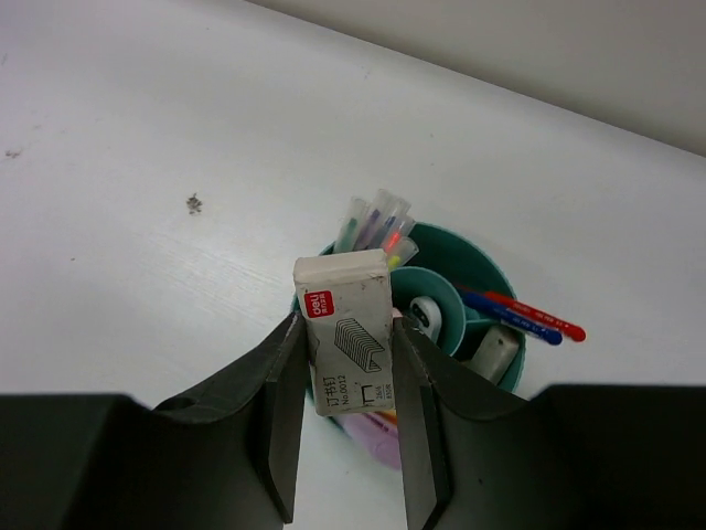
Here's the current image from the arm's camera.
How much distance lies between the blue pen at [516, 319] and the pale eraser at [493, 351], point to point?
1.3 inches.

Not the pixel distance, the real one: how far is the small white staple box at [344, 342] from the spot at [546, 209]?
13.1 inches.

Which of the pale eraser at [493, 351] and the spot at [50, 432] is the camera farther from?
The pale eraser at [493, 351].

